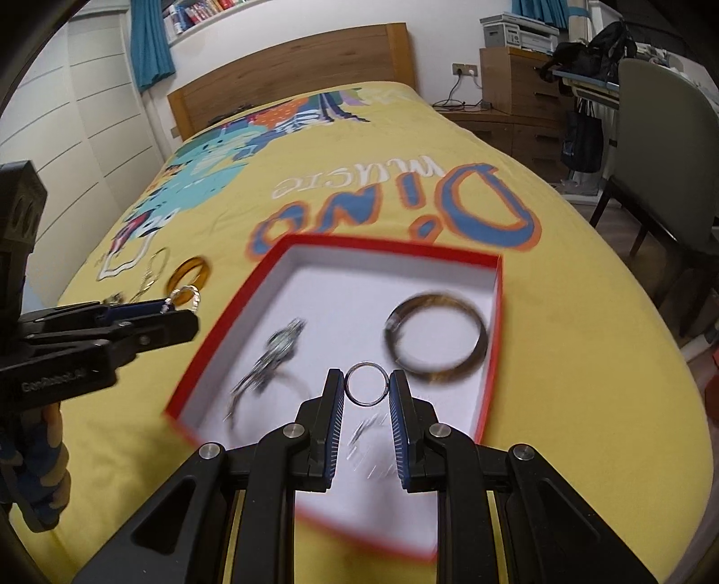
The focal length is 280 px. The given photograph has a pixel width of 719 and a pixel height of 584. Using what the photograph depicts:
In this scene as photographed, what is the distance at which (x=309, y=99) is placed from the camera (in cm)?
102.6

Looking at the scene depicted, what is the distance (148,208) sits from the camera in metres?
0.626

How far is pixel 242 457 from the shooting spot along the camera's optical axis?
6.5cm

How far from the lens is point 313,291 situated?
25.5 centimetres

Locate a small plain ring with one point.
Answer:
[367, 384]

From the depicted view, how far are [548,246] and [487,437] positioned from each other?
21.1 cm

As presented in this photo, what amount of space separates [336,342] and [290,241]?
0.387ft

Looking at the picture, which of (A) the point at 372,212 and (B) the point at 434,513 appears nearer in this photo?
(B) the point at 434,513

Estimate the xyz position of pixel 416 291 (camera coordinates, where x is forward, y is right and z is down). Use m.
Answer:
(0.231, 0.042, -0.013)

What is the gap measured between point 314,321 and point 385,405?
9.5 cm

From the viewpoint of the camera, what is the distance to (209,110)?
123.4cm

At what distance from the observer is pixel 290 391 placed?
193 millimetres

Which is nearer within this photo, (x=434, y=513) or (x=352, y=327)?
(x=434, y=513)

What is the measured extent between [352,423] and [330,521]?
0.223 ft

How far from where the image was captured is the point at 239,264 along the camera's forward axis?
0.990 feet

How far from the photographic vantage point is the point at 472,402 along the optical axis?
164 millimetres

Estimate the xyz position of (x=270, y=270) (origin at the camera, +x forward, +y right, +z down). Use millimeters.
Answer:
(253, -91, -35)

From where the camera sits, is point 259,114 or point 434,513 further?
point 259,114
